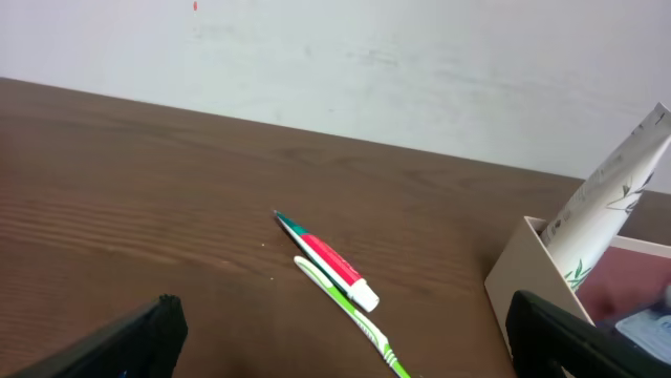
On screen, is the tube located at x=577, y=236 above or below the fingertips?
above

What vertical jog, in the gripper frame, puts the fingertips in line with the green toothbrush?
down: 6.1 inches

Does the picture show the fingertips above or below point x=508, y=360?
above

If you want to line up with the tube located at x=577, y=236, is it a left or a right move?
right

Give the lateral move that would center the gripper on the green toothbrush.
right: 1.3 inches

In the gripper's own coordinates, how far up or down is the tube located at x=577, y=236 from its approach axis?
down: 3.1 inches

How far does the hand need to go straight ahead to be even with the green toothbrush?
4.8 inches

